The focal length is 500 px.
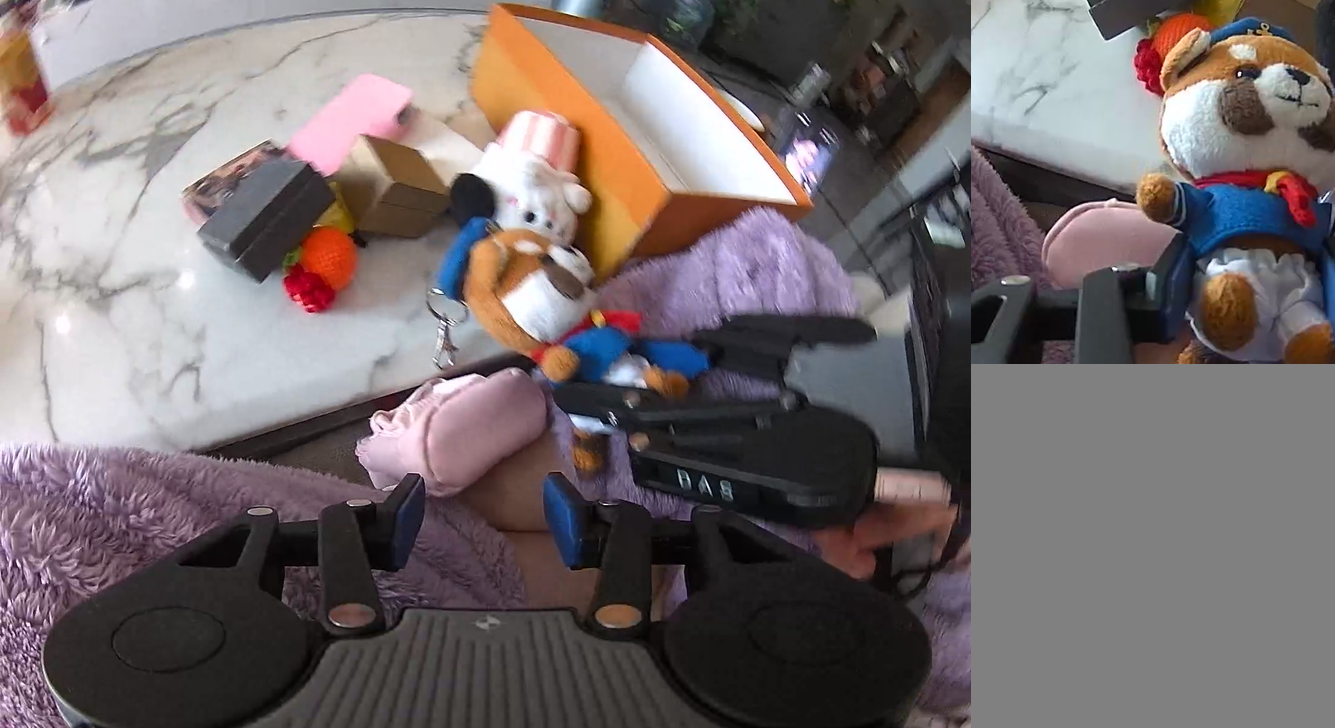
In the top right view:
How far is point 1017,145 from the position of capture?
0.360m

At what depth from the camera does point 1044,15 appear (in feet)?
1.452

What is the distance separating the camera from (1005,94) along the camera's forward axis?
395 mm

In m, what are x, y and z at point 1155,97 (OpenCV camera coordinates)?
(0.001, -0.058, 0.345)

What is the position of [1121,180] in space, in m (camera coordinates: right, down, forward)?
(-0.020, 0.000, 0.315)

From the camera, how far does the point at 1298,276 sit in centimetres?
11.2

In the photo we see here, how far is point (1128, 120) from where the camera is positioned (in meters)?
0.340

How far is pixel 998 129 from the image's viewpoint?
1.232 ft

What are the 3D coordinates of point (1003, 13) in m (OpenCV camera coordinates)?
(-0.153, -0.160, 0.470)

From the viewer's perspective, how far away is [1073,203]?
324mm

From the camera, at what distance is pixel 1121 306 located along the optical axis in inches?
3.39

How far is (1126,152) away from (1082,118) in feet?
0.165

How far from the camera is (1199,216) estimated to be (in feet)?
0.410
